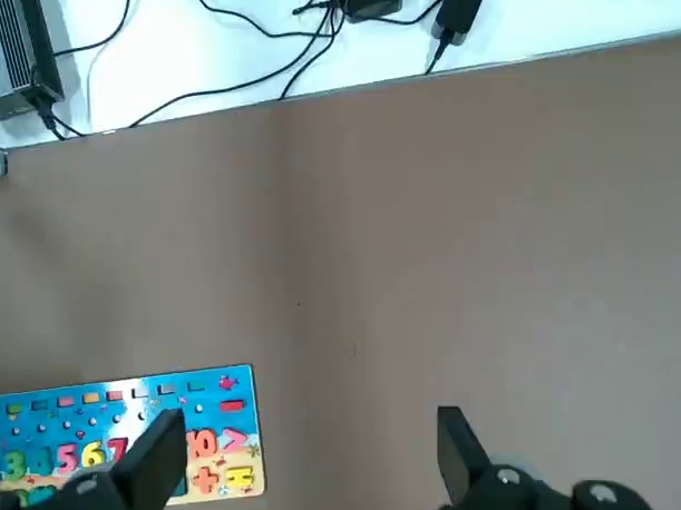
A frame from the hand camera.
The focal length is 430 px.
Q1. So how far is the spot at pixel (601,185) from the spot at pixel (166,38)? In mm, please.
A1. about 686 millimeters

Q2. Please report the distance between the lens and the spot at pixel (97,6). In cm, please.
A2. about 68.6 centimeters

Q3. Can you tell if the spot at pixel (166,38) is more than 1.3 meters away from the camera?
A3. nope

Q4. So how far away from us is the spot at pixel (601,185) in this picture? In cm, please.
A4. about 60.3 centimeters

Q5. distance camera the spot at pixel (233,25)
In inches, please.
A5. about 26.3 inches

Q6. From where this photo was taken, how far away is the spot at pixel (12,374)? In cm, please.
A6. about 63.0 centimeters

